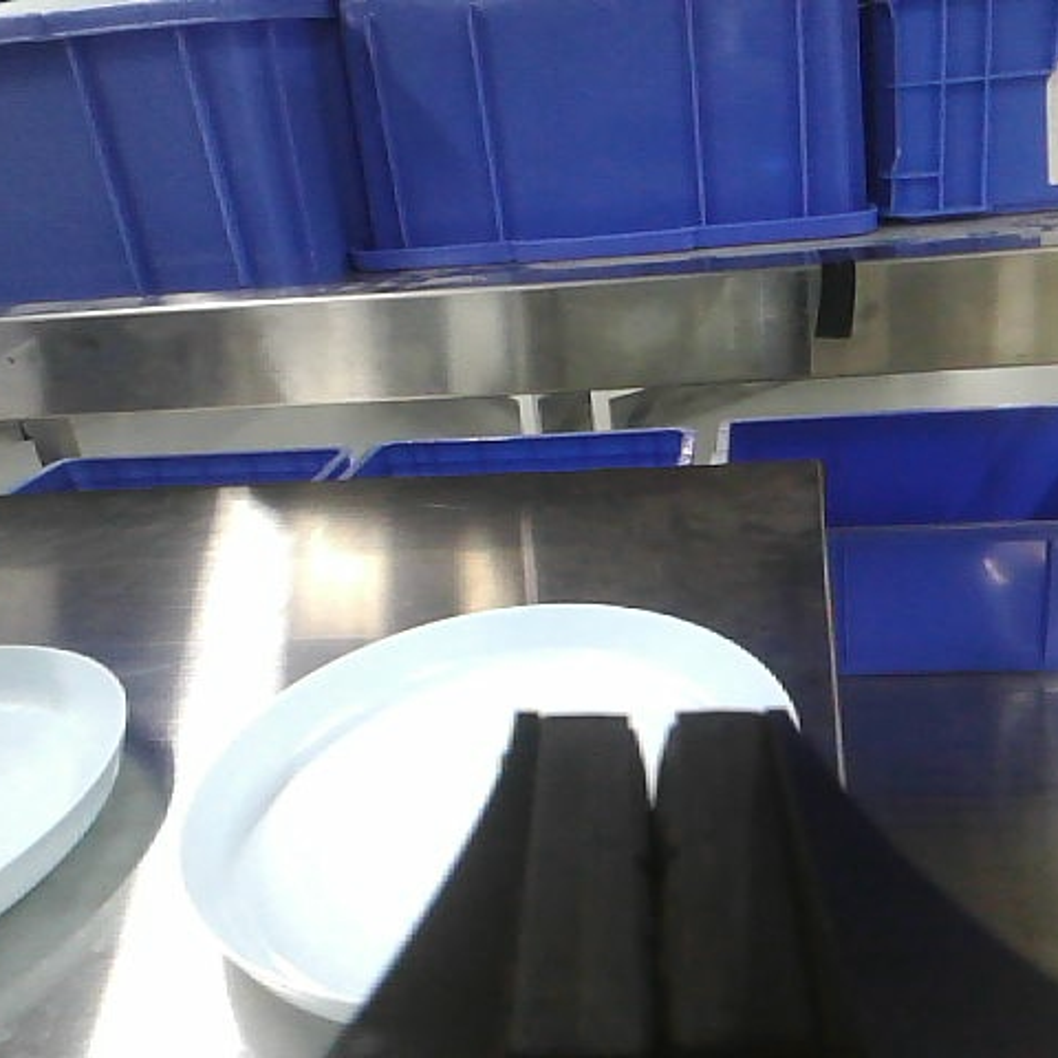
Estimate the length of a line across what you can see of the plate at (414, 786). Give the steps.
Real span: about 16.6 cm
Endpoints: (213, 927), (661, 614)
Span in the image = sqrt((661 - 213)^2 + (927 - 614)^2) = 547 px
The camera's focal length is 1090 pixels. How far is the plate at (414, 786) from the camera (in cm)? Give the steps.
Depth = focal length * real span / span in the image = 1090 * 16.6 / 547 = 33.1 cm
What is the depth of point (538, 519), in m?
0.527
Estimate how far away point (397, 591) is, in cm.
46.8
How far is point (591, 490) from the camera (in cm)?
55.5
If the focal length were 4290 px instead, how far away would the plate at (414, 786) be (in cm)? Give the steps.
Depth = focal length * real span / span in the image = 4290 * 16.6 / 547 = 130.2 cm
